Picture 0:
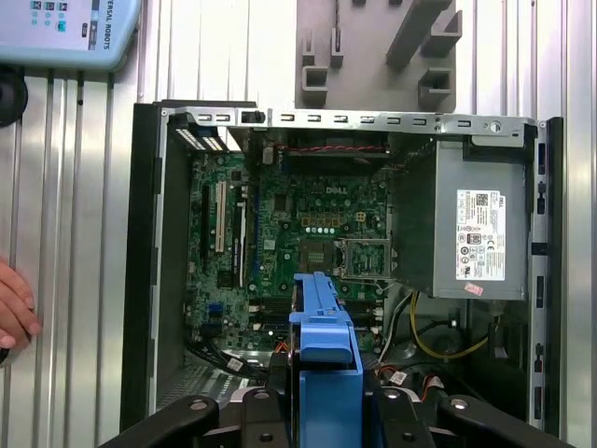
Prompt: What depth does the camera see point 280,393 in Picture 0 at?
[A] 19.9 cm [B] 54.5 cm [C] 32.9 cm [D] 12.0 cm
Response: [D]

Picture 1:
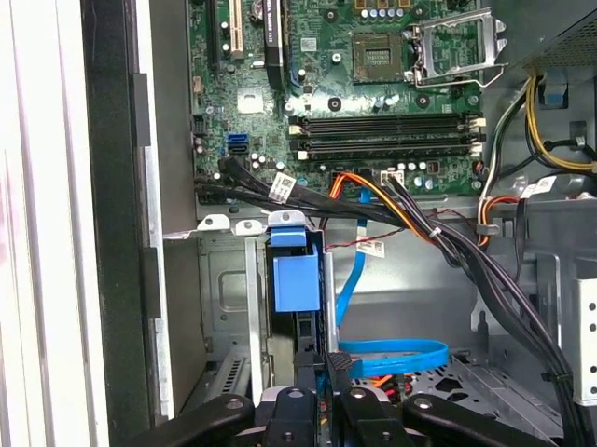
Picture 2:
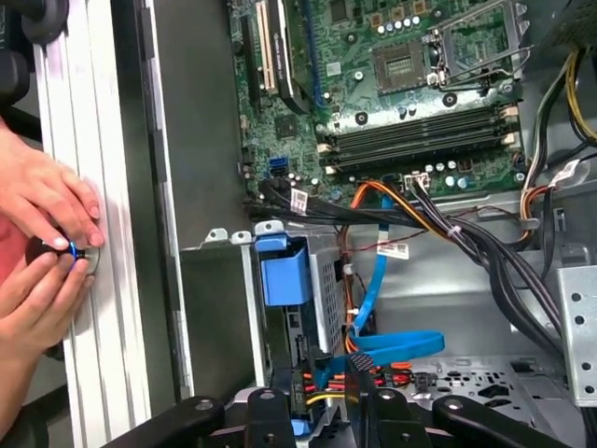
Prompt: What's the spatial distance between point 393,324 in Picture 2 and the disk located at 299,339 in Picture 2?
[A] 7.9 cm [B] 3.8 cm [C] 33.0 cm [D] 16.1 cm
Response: [D]

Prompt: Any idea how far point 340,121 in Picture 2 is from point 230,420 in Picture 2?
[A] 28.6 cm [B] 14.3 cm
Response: [A]

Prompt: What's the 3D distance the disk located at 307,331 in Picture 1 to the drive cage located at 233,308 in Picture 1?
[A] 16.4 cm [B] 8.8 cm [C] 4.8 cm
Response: [A]

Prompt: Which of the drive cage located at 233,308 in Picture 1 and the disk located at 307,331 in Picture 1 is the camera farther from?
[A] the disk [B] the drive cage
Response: [B]

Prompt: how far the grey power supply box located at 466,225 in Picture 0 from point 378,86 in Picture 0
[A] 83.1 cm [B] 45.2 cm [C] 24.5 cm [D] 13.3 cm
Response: [C]

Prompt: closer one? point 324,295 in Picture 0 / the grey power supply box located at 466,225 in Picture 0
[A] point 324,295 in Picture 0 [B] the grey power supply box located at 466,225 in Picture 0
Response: [A]

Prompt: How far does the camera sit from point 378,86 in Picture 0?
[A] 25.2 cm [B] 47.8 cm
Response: [B]

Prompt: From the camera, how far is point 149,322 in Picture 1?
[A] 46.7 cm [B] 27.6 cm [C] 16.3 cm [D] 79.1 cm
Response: [C]

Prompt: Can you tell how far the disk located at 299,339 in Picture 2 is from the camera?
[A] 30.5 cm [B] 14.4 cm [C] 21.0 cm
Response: [C]

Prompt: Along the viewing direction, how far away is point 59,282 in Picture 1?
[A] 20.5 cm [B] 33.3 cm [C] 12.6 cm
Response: [B]

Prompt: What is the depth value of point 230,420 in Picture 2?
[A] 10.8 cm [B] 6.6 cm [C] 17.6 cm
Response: [A]

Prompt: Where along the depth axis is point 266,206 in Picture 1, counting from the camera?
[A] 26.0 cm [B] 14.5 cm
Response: [A]

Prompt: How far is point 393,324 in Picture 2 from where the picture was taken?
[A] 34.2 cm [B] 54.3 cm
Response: [A]

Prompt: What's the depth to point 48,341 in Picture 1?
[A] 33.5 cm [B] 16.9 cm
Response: [A]

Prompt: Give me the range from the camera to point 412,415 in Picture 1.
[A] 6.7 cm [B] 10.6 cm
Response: [B]

